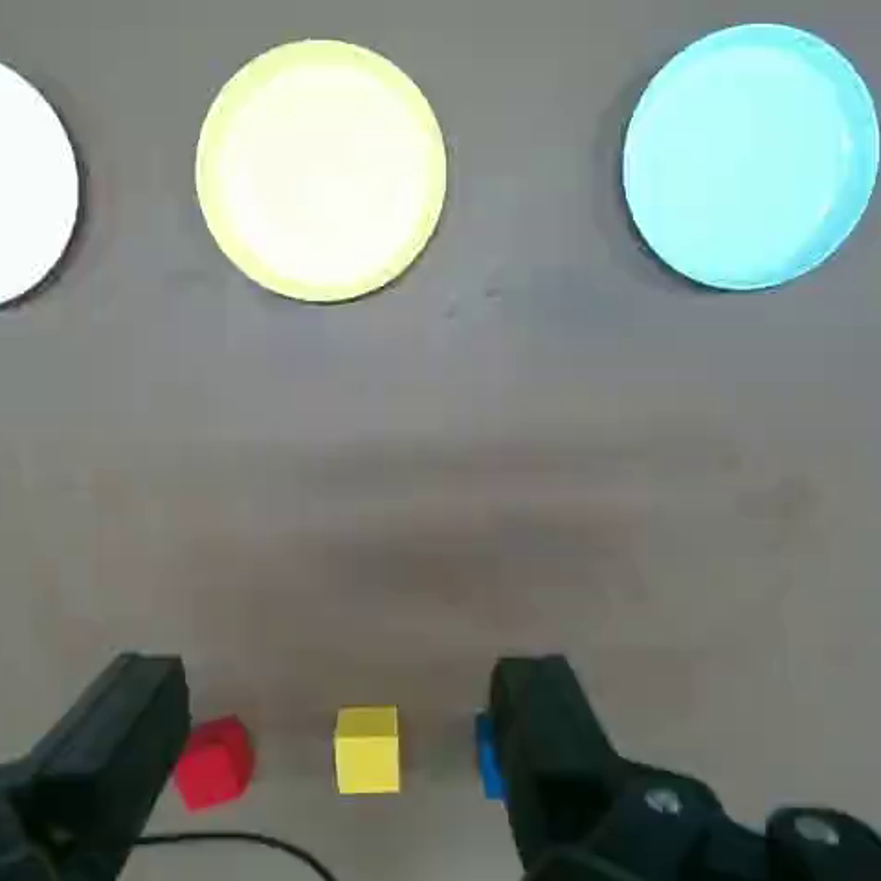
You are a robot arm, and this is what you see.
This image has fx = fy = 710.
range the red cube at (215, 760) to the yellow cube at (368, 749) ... 4.7 in
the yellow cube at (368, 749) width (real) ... 2.1 in
